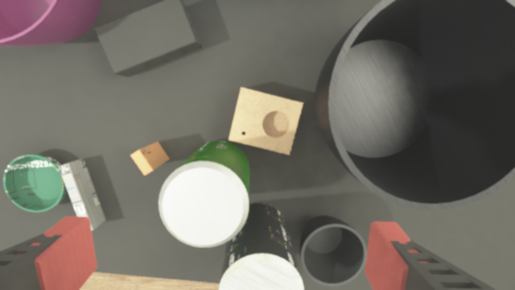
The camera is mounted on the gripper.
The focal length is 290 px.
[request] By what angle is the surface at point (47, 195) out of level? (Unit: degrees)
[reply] 2
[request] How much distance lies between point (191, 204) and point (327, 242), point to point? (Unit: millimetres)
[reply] 198
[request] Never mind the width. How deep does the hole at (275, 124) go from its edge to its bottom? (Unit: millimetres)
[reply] 13
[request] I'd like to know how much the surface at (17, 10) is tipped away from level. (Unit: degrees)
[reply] 0
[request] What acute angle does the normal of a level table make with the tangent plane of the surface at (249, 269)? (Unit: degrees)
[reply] 90
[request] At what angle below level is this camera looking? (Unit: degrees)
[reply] 82
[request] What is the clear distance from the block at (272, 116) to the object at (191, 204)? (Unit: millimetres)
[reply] 6
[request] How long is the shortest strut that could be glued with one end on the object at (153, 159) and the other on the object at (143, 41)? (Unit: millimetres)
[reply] 75
